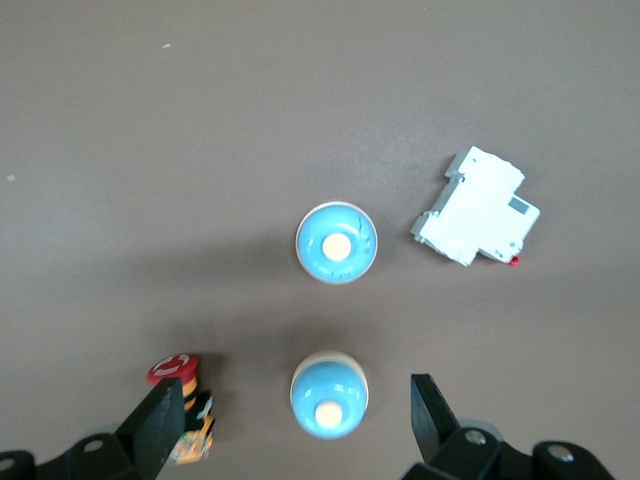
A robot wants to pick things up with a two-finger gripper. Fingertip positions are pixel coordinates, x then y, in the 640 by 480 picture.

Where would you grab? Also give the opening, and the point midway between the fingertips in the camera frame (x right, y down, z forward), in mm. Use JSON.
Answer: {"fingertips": [[474, 265], [496, 153]], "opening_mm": 88, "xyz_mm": [127, -24, 299]}

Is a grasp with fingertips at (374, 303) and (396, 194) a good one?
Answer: No

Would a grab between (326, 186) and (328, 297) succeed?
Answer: Yes

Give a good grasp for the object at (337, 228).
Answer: [[283, 249], [387, 235]]

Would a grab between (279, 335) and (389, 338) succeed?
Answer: No

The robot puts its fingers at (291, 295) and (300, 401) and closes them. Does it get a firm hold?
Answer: No

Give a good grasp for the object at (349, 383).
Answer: [[278, 389], [379, 391]]

